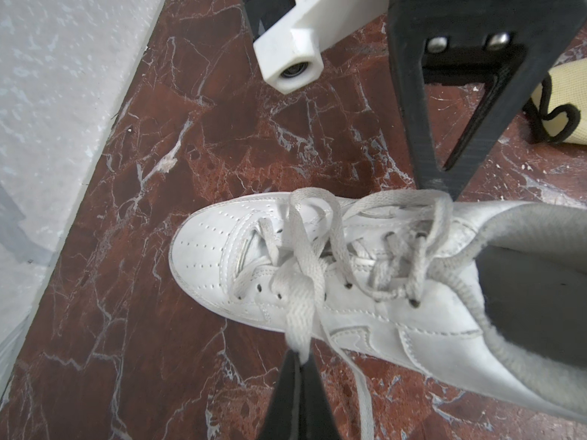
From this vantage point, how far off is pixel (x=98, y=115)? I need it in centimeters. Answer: 34.9 centimeters.
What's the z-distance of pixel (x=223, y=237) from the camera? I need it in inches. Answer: 6.4 inches.
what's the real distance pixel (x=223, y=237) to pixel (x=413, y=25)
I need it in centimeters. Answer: 14.0 centimeters.
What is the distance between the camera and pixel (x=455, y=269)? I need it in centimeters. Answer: 8.7 centimeters.
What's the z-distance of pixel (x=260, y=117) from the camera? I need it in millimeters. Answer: 266 millimeters.
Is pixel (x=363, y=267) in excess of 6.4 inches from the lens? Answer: No.
